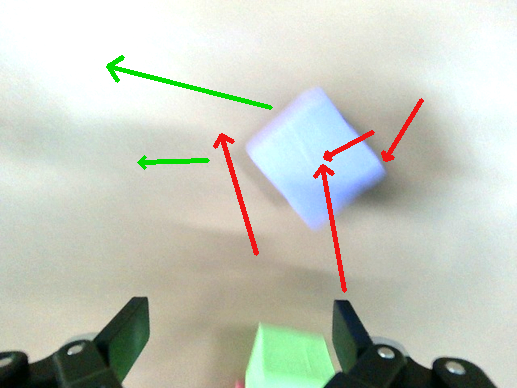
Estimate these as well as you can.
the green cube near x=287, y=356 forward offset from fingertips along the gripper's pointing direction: 73 millimetres
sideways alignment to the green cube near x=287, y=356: 31 millimetres to the right
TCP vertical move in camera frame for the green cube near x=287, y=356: down
